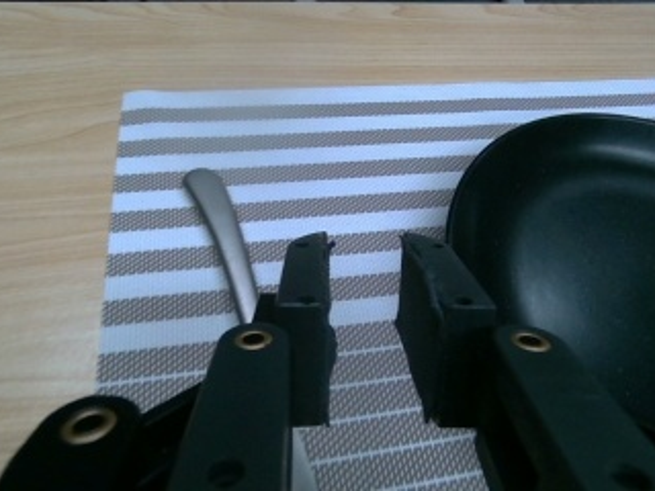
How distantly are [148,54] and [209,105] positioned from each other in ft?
0.191

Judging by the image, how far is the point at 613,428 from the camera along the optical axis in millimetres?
54

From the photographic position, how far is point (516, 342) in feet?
0.234

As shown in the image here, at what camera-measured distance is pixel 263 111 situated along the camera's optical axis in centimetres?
24.8

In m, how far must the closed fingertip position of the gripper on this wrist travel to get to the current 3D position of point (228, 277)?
0.092

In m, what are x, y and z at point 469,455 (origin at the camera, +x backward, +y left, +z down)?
(-0.164, -0.053, 0.078)

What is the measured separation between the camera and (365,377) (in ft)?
0.576

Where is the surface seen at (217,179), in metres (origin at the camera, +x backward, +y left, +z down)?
(-0.214, 0.053, -0.032)

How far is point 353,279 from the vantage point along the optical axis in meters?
0.198

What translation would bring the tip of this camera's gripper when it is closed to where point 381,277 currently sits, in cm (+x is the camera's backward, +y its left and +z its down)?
(-8.6, -1.6, 0.6)

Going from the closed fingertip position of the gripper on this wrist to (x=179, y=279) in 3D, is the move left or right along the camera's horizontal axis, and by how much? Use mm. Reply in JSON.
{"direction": "left", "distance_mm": 72}

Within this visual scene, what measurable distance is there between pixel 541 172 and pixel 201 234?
0.557ft

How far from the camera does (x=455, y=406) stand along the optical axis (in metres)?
0.079

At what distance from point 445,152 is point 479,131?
3.0 centimetres

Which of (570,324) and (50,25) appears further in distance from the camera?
(50,25)

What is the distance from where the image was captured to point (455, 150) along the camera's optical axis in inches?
9.78

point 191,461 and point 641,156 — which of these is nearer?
point 191,461

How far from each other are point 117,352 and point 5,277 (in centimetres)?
6.0

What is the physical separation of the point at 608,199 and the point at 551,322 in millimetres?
84

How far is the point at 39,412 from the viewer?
6.11 inches

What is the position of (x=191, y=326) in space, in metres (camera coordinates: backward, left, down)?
(-0.178, 0.055, 0.033)

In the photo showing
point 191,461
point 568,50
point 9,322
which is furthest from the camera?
point 568,50

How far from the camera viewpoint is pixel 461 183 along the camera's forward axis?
0.198 meters

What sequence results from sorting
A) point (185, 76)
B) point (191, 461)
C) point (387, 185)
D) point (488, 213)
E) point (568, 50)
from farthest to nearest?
point (568, 50) → point (185, 76) → point (387, 185) → point (488, 213) → point (191, 461)

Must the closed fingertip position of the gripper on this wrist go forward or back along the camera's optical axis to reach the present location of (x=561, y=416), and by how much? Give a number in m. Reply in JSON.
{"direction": "back", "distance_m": 0.058}

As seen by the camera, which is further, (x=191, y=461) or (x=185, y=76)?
(x=185, y=76)

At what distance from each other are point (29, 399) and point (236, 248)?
3.72 inches
